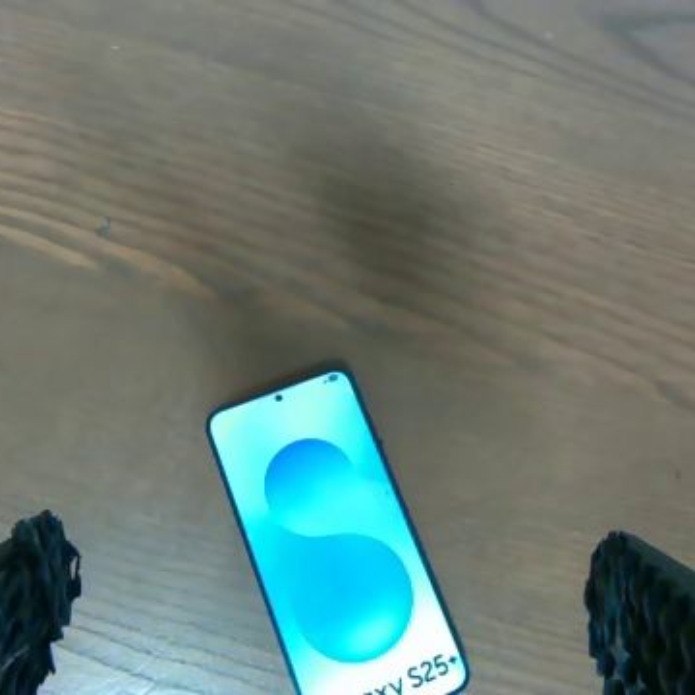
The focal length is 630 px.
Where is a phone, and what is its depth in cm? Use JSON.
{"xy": [371, 643], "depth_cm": 27.7}
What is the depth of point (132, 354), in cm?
31.0
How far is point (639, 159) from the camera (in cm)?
38.0
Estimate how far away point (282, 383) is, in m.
0.315
